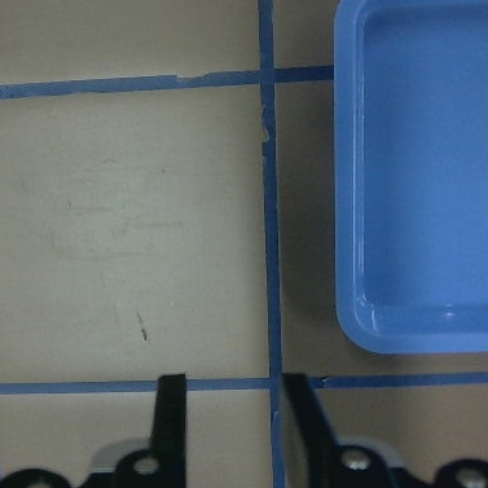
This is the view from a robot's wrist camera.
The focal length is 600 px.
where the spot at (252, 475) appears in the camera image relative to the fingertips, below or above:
below
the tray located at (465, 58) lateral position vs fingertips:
18 centimetres right
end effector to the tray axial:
27 centimetres
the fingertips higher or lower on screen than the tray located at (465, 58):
lower
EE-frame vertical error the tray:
12 centimetres up
